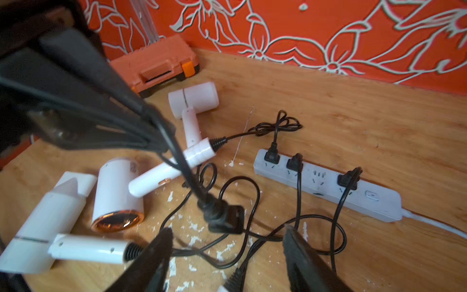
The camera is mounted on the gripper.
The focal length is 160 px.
Distance, please: fingertips to the power strip near (373, 200). Roughly is fine. 0.28 m.
Distance, please: fingertips to the black plug near (294, 162). Roughly is fine. 0.23 m.
